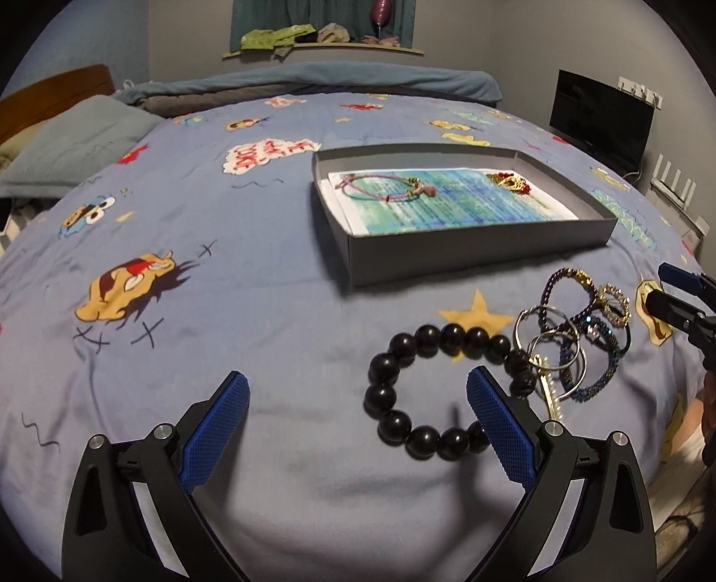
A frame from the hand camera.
pixel x=385, y=509 distance from the shallow grey cardboard box at x=470, y=251 - 15.3 cm.
range to pixel x=408, y=371 - 13.5 cm.
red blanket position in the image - No red blanket in view.
the cartoon-print bedspread at x=179, y=224 depth from viewpoint - 23.1 cm.
